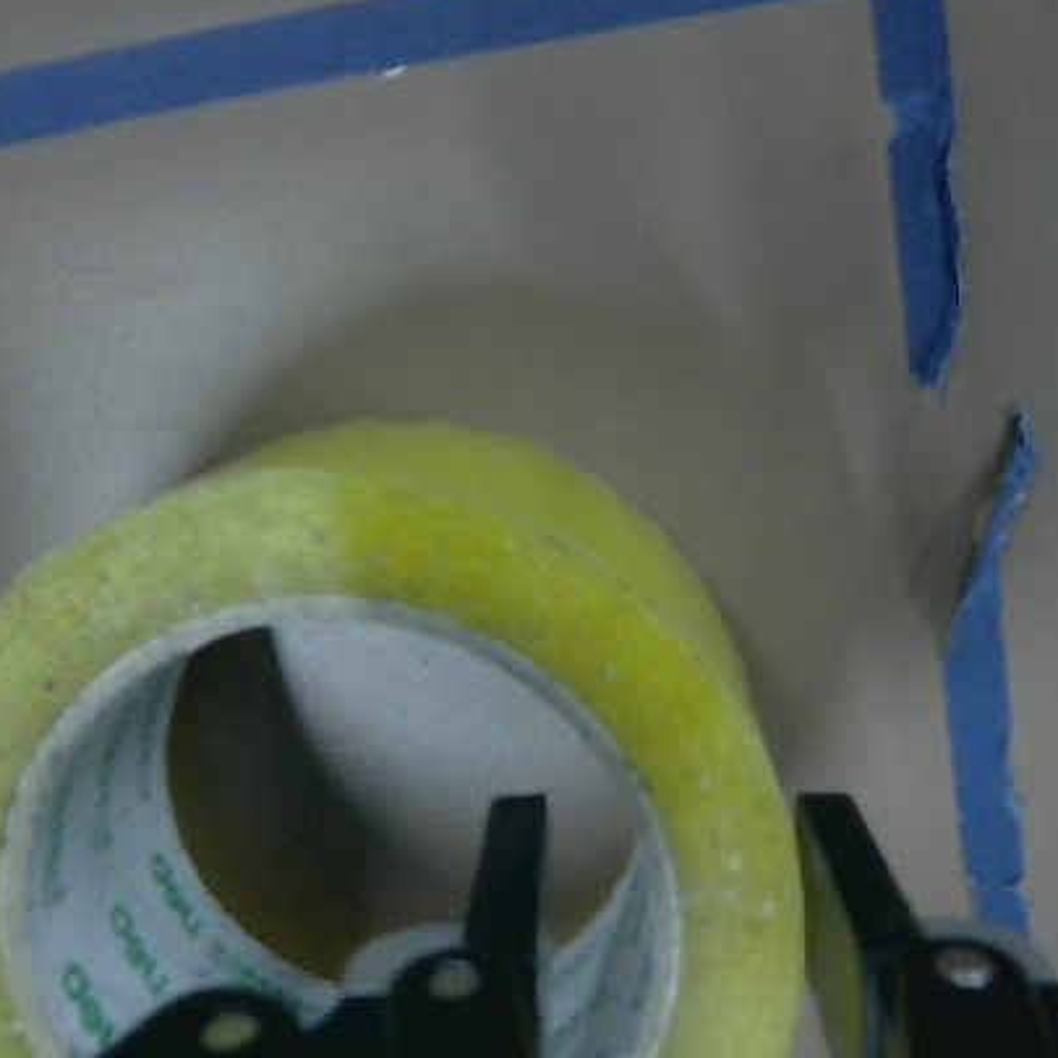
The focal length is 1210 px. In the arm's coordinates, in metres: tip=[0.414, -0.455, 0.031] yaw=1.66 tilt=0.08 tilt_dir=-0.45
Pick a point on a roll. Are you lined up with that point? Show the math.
Roll: pixel (48, 913)
Where the gripper would land: (670, 872)
Offset right in the image ≈ -0.076 m
Offset up in the image ≈ 0.004 m
Image right, in the arm's axes = (cos(yaw), sin(yaw)) = (cos(1.66), sin(1.66)) = (-0.089, 0.996)
Image up, in the arm's axes = (-sin(yaw), cos(yaw)) = (-0.996, -0.089)
Move = offset right · image right + offset up · image up = -0.076 · (-0.089, 0.996) + 0.004 · (-0.996, -0.089) = (0.003, -0.076) m
Goal = tip + move = (0.414, -0.455) + (0.003, -0.076) = (0.417, -0.531) m
Distance to move = √(0.003² + (-0.076)²) = 0.076 m
Lined up (within 0.02 m)? 0.076 ≥ 0.02, so no
